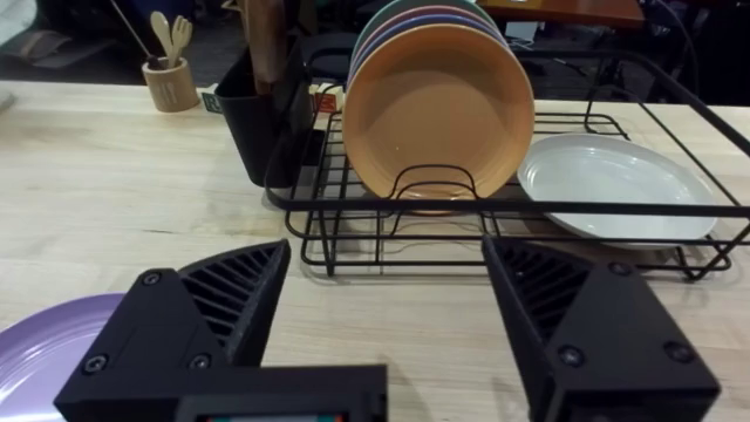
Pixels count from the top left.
For the plate at pixel (438, 107), the width is 7 in.
Out of the dark utensil holder at pixel (270, 118) and the white dish, closest to the camera is the dark utensil holder.
